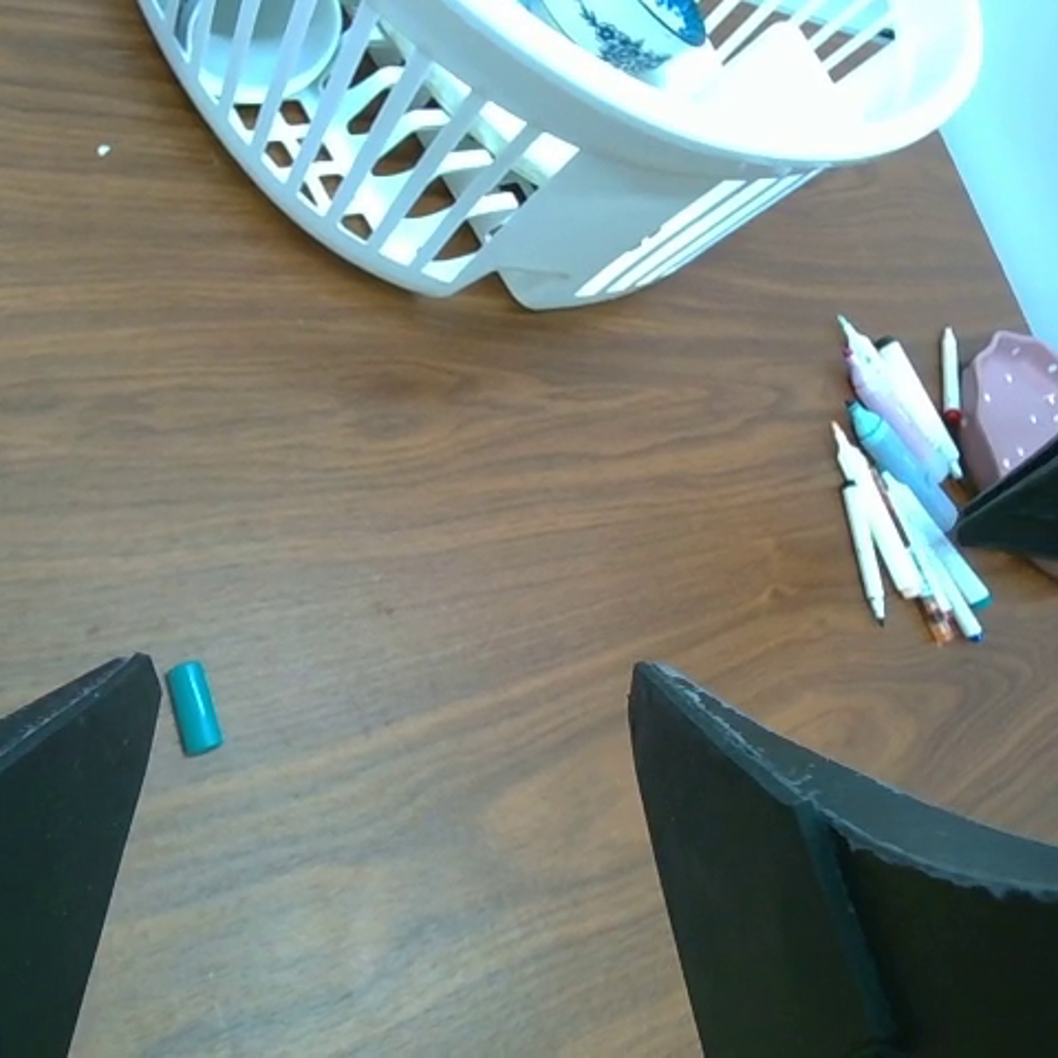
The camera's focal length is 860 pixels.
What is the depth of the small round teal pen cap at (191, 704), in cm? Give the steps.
Real span: about 3.1 cm
Edges: (182, 665), (204, 753)
Apparent span = sqrt((204 - 182)^2 + (753 - 665)^2) = 91 px
Distance from the camera = focal length * real span / apparent span = 860 * 3.1 / 91 = 29.3 cm
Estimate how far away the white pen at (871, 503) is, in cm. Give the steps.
Real span: about 11.0 cm
Edges: (835, 425), (913, 595)
Apparent span = sqrt((913 - 835)^2 + (595 - 425)^2) = 187 px
Distance from the camera = focal length * real span / apparent span = 860 * 11.0 / 187 = 50.6 cm
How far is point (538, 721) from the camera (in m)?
0.366
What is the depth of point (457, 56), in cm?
26.8
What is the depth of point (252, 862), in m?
0.296
